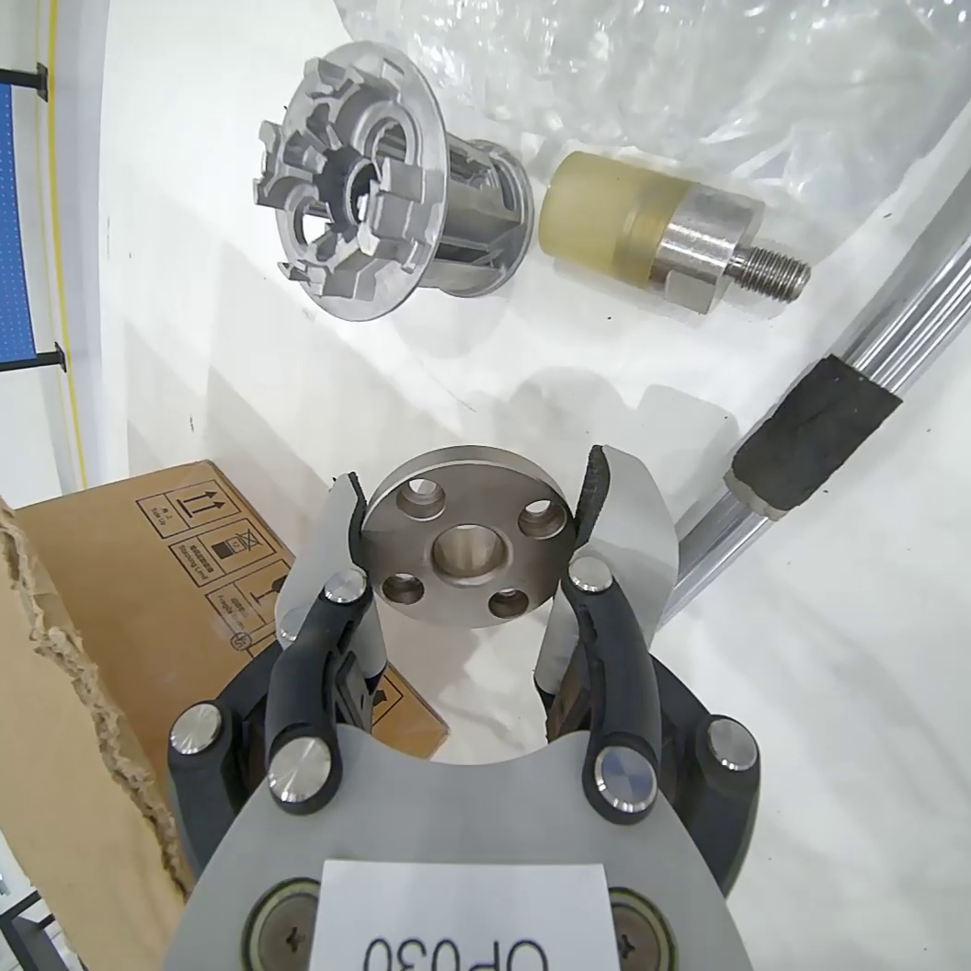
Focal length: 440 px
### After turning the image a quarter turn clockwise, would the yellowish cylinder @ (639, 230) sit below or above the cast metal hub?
below

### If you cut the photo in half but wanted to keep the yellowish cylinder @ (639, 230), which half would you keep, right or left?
right

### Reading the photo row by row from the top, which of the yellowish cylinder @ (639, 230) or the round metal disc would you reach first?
the yellowish cylinder

